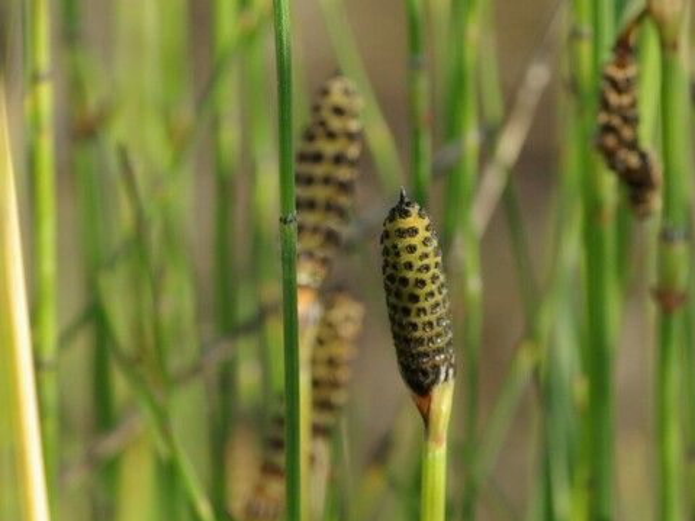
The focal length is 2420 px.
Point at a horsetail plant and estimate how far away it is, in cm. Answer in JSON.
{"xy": [433, 405], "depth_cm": 20.7}
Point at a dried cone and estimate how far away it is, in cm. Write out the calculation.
Position in the image: (325, 180)
Opposite edges: (308, 293), (343, 76)
Size in pixels = √((343 − 308)² + (293 − 76)²) = 220 px
True size ≈ 2.3 cm
Depth = focal length × true size ÷ size in pixels = 2420 × 2.3 ÷ 220 = 25.3 cm
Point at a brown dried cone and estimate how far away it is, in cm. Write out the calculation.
Position in the image: (418, 298)
Opposite edges: (404, 190), (424, 411)
Size in pixels = √((424 − 404)² + (411 − 190)²) = 222 px
True size ≈ 1.8 cm
Depth = focal length × true size ÷ size in pixels = 2420 × 1.8 ÷ 222 = 19.6 cm
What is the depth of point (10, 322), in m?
0.235
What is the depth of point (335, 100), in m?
0.247
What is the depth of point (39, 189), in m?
0.265
